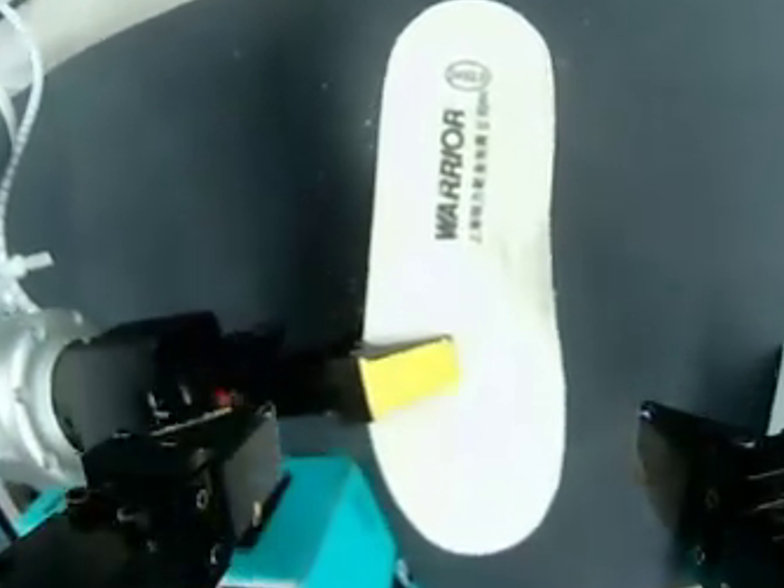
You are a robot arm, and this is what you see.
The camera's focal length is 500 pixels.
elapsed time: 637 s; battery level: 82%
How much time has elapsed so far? The elapsed time is 637 seconds.
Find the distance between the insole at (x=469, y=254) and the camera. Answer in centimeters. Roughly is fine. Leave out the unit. 19
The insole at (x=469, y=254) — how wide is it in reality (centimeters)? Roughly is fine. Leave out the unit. 7
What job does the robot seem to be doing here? A robot arm appears to be working on a shoe insole with a yellow-tipped tool.
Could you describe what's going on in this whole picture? A pale insole printed with dark lettering lies on a dark surface, with a yellow-tipped black tool touching it from the left. Black gripper parts show at the lower left and lower right, and a teal object sits near the bottom. There is also silvery hardware and a whitish cord along the left side.
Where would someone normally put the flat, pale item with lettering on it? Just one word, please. Shoe
